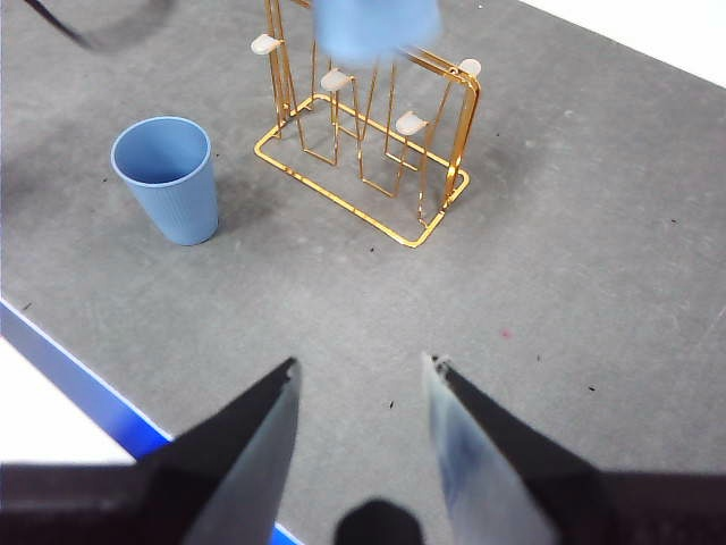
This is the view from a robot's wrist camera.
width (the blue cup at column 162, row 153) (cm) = 7.6
